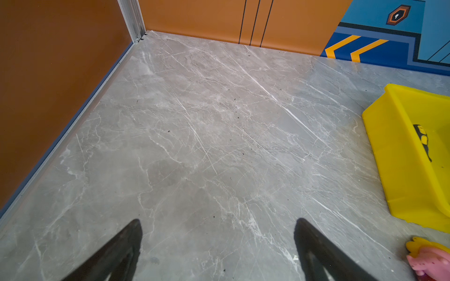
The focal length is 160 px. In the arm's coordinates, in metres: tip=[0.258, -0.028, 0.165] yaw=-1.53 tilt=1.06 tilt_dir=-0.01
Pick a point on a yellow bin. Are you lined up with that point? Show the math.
Yellow bin: at (406, 118)
Going straight down, the gripper lands at: (209, 242)
Gap right in the picture: about 0.329 m
Gap up in the picture: about 0.161 m
Picture right, in the arm's axes = (cos(yaw), sin(yaw)) = (cos(-1.53), sin(-1.53)) = (0.041, -0.999)
Picture up, in the arm's axes = (-sin(yaw), cos(yaw)) = (0.999, 0.041)
Move = gap right * picture right + gap up * picture up = 0.329 * (0.041, -0.999) + 0.161 * (0.999, 0.041) = (0.174, -0.322) m
Goal = tip + move = (0.258, -0.028) + (0.174, -0.322) = (0.432, -0.350) m
Length of the move = sqrt(0.174^2 + (-0.322)^2) = 0.366 m
Lined up (within 0.02 m)? 0.366 >= 0.02, so no
